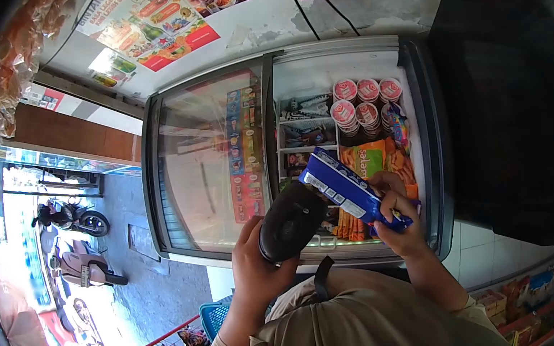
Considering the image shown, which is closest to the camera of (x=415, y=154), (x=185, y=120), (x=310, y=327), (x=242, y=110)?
(x=310, y=327)

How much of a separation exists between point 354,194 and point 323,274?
0.21m

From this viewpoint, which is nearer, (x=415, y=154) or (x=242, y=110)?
(x=415, y=154)

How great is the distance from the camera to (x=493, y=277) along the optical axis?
2.782 feet

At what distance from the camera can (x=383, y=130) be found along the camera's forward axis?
2.412ft

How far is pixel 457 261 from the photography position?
0.99 metres

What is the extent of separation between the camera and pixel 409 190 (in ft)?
1.88

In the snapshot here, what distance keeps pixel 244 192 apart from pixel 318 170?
0.36 meters

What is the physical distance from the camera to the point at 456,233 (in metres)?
1.03

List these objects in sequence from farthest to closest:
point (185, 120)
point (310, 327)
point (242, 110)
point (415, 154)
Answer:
point (185, 120), point (242, 110), point (415, 154), point (310, 327)

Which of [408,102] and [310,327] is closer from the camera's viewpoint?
[310,327]

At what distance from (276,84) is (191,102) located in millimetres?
511

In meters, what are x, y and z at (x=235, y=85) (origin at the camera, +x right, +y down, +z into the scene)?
(-0.154, -0.312, 0.745)

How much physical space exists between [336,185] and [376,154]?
418mm

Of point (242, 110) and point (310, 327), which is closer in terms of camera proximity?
point (310, 327)

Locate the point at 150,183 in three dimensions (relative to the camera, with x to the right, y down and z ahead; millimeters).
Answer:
(-484, 31, 746)

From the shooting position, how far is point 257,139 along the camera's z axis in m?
0.61

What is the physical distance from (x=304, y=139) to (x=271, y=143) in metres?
0.27

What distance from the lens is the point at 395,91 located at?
0.59m

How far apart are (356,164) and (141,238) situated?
2569 mm

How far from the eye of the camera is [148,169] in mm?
750

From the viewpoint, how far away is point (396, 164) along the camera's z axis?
1.989 feet

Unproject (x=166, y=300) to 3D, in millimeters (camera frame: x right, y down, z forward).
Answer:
(-1298, 1393, 1977)
